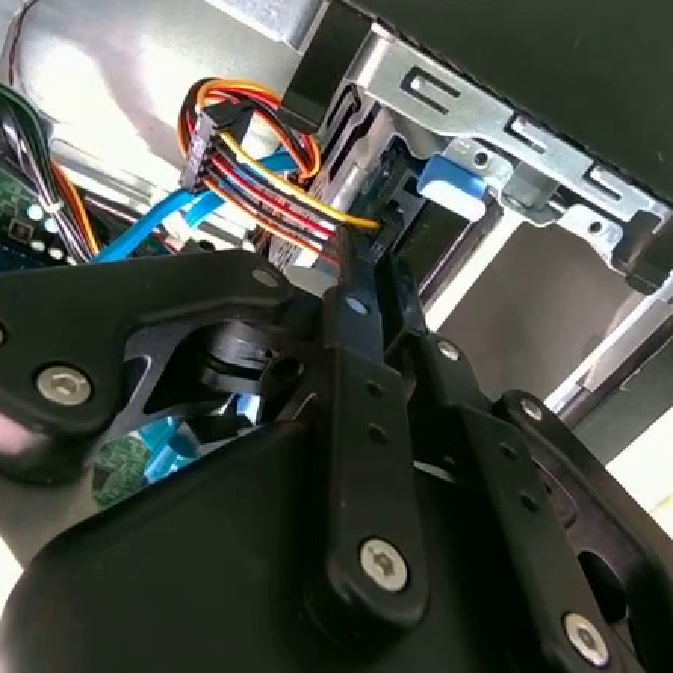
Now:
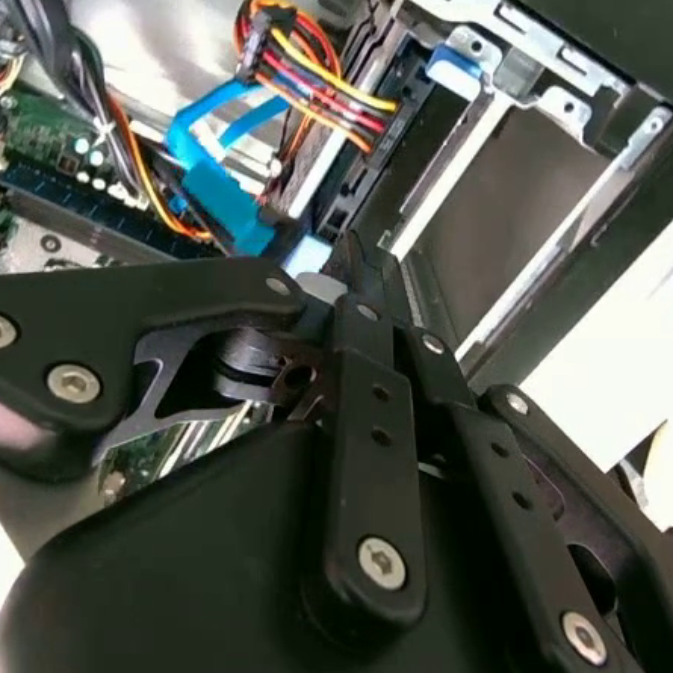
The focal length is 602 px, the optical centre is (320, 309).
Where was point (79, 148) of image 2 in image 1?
[33, 215]
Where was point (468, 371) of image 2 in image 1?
hidden
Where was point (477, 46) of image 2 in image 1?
[481, 157]
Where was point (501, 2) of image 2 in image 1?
[513, 115]
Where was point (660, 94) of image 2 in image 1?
out of view
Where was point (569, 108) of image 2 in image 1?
[596, 227]
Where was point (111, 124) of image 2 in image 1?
[57, 204]
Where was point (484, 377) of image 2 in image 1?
hidden
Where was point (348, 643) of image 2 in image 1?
on the gripper
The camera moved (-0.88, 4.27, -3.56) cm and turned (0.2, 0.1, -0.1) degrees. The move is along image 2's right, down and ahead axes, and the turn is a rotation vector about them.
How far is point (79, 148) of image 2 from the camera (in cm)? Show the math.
Same point in image 1: (33, 215)
Lens distortion: small
Corrected for the turn = (33, 215) rotated by (-0.2, -0.1, 0.1) degrees = (32, 217)
Parallax in y = 217 - 148 = 69 px
Pixels from centre = 217 - 309 = -92 px
Depth = (focal length · move down - pixels from centre · move ahead) / parallax = (602 · 4.27 - (-92) · (-3.56)) / 69 = (2570.54 - 327.52) / 69 = 2243.02 / 69 = 32.5 cm
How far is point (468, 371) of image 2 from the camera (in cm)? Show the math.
Same point in image 1: hidden, so can't triangulate
Depth by eye ≈ 22.4 cm
